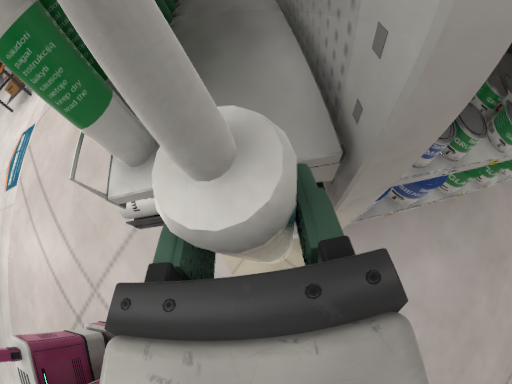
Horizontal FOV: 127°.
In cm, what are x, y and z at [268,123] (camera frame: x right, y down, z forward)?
(0.4, -2.0, 6.5)

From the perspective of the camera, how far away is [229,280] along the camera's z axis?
0.066m

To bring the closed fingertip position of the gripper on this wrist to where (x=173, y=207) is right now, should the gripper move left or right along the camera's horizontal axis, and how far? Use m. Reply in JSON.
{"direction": "left", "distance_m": 0.018}

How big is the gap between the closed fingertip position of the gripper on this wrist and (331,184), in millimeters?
228

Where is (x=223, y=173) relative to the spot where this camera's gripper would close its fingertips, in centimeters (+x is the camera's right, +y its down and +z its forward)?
(-0.4, -0.9, -7.4)

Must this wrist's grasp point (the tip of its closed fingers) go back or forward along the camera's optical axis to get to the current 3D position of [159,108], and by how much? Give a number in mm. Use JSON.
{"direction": "back", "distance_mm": 99}

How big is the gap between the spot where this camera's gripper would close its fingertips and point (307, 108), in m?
0.144

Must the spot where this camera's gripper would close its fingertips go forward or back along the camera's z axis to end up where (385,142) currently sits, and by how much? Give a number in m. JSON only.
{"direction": "forward", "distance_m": 0.020}

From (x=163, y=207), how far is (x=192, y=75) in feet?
0.129

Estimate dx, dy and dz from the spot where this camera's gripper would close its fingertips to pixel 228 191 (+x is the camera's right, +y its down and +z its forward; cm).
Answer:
(-0.3, -0.5, -7.4)

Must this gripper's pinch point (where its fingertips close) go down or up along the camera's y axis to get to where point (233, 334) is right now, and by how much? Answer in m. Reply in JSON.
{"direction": "down", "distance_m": 0.033}

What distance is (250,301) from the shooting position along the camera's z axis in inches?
2.34

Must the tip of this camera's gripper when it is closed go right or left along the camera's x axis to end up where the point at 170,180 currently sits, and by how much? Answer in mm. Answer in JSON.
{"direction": "left", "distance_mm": 20}

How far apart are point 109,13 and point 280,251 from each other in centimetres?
14.1

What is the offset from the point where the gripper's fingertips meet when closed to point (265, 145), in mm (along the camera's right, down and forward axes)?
(6, -17, -70)

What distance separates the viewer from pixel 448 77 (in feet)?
0.279

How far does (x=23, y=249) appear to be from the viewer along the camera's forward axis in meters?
1.314

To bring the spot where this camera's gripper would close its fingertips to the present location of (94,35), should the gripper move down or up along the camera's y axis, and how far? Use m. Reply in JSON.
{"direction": "up", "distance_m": 0.023}

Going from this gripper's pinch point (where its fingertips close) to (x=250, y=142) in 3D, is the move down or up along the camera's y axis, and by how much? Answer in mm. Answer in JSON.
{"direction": "up", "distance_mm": 18}
